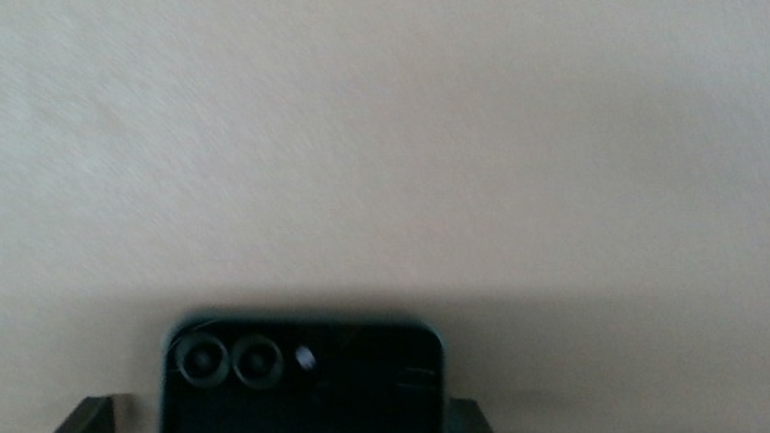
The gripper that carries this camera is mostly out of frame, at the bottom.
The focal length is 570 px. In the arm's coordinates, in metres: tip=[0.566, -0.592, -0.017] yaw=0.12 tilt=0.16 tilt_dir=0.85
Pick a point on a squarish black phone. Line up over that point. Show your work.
Squarish black phone: at (301, 427)
Where the gripper would land: (280, 412)
Gap right in the image ~ 0.004 m
Gap up in the image ~ 0.002 m
Image right, in the arm's axes = (cos(yaw), sin(yaw)) = (cos(0.12), sin(0.12)) = (0.993, 0.120)
Image up, in the arm's axes = (-sin(yaw), cos(yaw)) = (-0.120, 0.993)
Move = gap right * image right + gap up * image up = 0.004 * (0.993, 0.120) + 0.002 * (-0.120, 0.993) = (0.004, 0.002) m
Target = tip + move = (0.566, -0.592) + (0.004, 0.002) = (0.570, -0.590) m
Length of the move = sqrt(0.004**2 + 0.002**2) = 0.004 m
Lined up before the move (within 0.02 m)? 0.004 < 0.02, so yes
